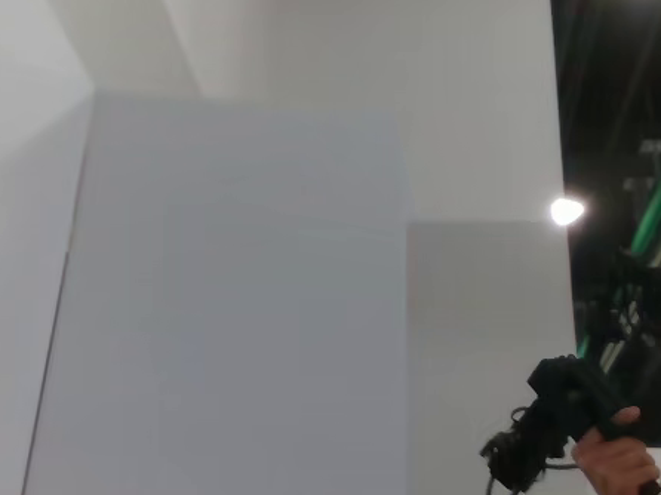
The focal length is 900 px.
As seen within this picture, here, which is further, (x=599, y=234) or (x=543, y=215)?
(x=599, y=234)

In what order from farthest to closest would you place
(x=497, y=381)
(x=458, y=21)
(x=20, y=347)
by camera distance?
(x=458, y=21) → (x=497, y=381) → (x=20, y=347)

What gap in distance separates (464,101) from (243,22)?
23.92 inches

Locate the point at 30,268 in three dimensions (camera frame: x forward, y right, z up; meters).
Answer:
(0.898, -0.302, -0.022)

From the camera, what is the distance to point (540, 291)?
208.9 centimetres

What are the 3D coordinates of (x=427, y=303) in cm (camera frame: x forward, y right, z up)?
(210.3, 22.5, -13.0)

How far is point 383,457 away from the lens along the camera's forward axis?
0.899 metres

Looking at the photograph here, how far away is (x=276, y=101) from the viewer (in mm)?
2394

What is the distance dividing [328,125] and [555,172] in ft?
4.145

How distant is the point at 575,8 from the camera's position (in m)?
4.136

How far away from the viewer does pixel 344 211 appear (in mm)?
1036

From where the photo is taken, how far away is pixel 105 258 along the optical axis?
0.990 meters

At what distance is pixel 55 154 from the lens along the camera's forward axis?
0.977 metres

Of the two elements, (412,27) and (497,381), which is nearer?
(497,381)

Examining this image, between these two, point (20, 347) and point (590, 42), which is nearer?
point (20, 347)

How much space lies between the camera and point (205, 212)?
1.026 metres

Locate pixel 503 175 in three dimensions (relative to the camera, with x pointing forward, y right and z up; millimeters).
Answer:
(2243, 421, 175)

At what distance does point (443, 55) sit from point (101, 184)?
1.562 metres

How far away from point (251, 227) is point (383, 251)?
151 mm

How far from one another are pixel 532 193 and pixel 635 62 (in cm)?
251.0

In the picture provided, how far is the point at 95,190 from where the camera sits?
40.66 inches

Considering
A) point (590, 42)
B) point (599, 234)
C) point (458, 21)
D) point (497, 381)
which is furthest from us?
point (599, 234)

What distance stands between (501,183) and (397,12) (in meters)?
0.601
